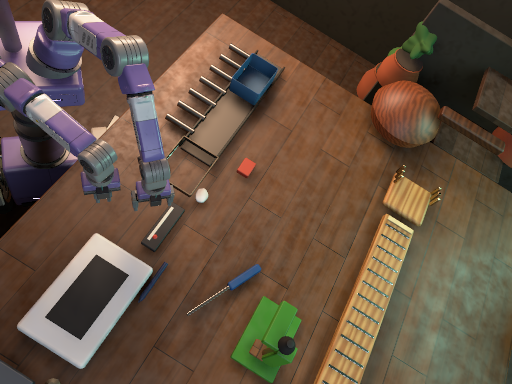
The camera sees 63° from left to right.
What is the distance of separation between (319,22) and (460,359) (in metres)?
2.508

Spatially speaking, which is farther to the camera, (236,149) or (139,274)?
(236,149)

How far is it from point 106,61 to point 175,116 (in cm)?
57.9

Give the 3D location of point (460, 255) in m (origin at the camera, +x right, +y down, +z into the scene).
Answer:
(0.822, 0.255, 1.685)

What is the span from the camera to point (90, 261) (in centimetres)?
126.9

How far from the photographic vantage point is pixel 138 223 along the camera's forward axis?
55.08 inches

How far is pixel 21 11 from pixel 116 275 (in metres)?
2.130

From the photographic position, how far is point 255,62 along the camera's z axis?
1782mm

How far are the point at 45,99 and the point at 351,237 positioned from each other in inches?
44.00

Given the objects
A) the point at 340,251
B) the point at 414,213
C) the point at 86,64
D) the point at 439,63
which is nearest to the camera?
the point at 340,251

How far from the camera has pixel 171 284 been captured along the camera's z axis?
1.340 meters

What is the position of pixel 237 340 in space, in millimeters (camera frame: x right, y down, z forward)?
(-58, 467, 1317)

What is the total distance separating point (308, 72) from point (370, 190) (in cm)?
62.0

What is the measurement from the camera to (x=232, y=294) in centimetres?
137.7

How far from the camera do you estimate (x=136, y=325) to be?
49.62 inches

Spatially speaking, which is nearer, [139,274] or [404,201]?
[139,274]

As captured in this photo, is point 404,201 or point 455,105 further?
point 455,105

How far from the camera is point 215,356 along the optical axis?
128.0 centimetres

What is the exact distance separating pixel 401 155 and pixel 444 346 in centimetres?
79.1

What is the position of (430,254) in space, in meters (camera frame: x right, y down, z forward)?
(0.687, 0.246, 1.650)

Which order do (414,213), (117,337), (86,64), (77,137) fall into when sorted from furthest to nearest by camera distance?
(86,64) > (414,213) > (117,337) > (77,137)

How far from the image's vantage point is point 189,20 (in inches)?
113.94

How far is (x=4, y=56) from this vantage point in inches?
51.73
